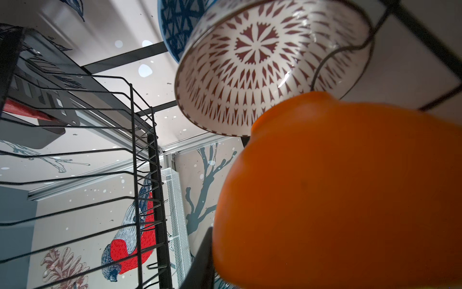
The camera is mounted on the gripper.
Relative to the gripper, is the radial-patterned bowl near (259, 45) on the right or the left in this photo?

Right

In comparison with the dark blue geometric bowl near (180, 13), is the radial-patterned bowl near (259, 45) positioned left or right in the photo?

Right

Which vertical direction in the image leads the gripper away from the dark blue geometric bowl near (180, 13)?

Down

